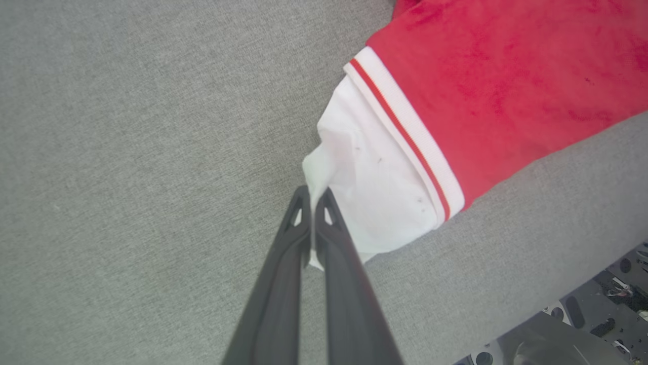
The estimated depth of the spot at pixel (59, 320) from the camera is 0.156m.
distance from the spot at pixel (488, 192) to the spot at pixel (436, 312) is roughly 0.093m
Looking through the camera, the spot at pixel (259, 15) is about 0.170m away.
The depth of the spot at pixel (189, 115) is 0.164m.
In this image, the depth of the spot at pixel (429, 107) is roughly 0.145m.
